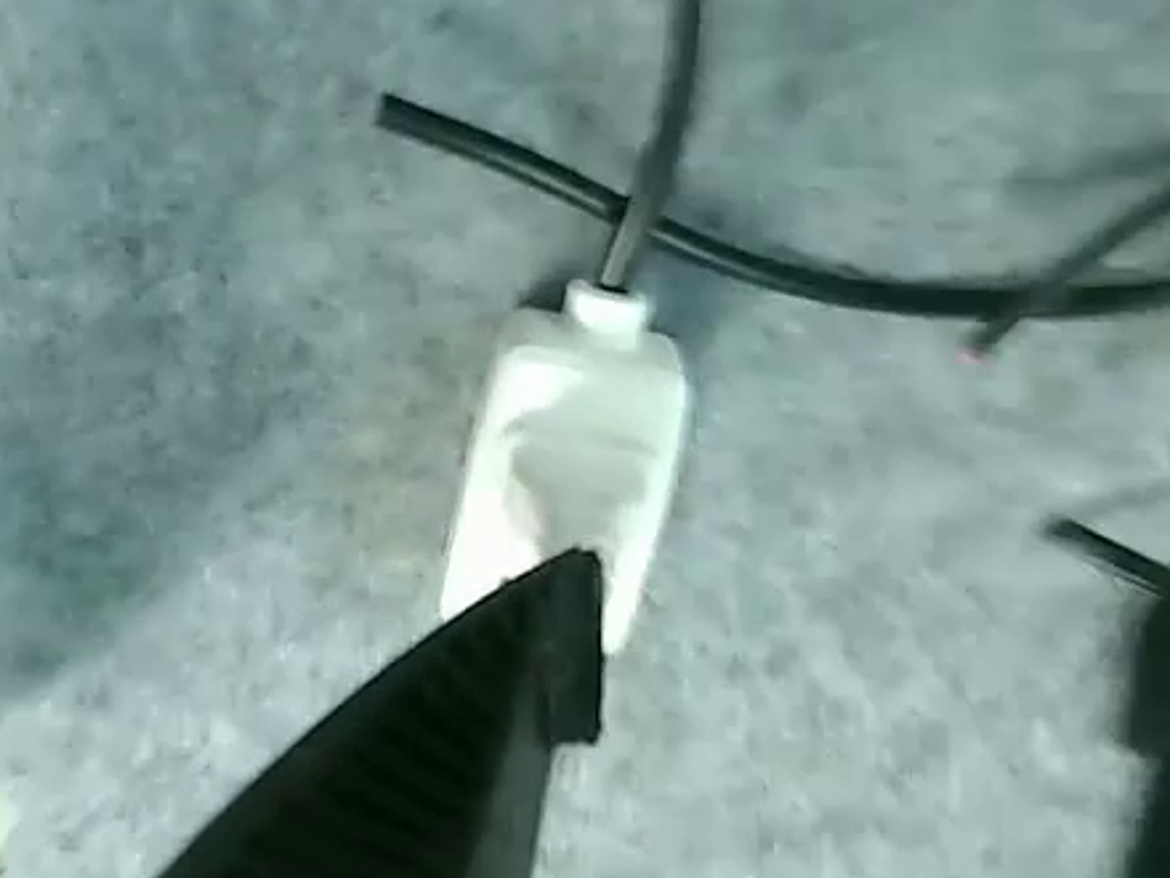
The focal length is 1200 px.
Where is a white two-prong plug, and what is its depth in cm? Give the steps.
Pixel: (586, 405)
Edges: (471, 440), (674, 483)
Apparent span = √((674 - 471)² + (483 - 440)²) = 208 px
Actual span ≈ 3.0 cm
Distance = focal length · actual span / apparent span = 1200 · 3.0 / 208 = 17.3 cm
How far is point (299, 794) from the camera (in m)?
0.090
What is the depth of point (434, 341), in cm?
18.4
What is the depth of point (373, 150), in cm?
17.1
